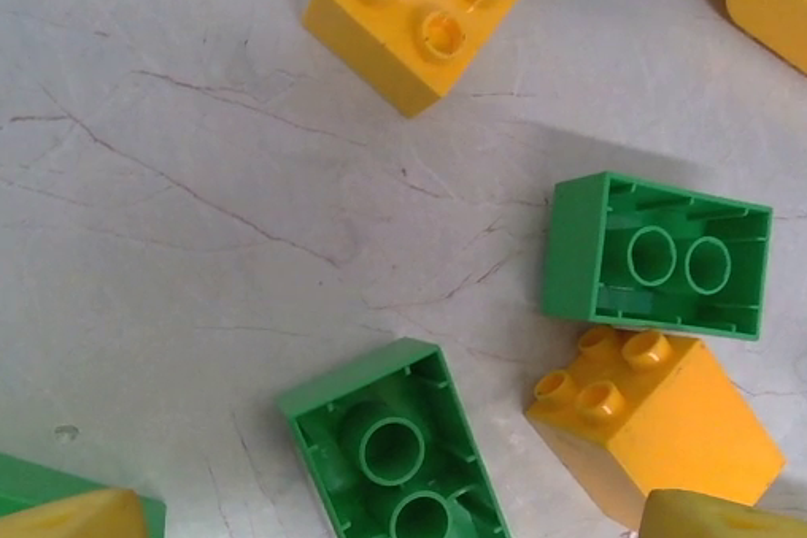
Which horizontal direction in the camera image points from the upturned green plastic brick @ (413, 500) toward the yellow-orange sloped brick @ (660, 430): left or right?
right
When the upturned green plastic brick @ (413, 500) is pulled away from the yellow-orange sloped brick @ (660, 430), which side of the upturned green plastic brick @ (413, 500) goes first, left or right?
left
